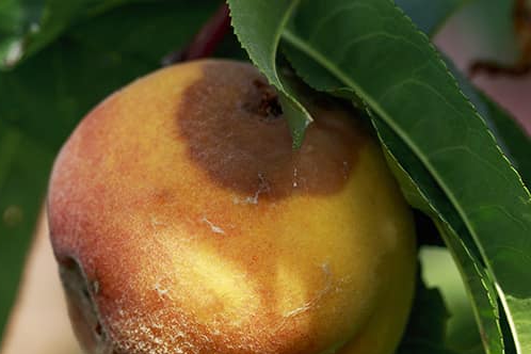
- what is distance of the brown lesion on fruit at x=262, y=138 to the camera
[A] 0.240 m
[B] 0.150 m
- A
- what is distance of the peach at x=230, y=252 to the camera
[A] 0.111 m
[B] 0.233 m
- B
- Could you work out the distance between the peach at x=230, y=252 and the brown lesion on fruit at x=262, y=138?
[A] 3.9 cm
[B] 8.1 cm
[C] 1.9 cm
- C
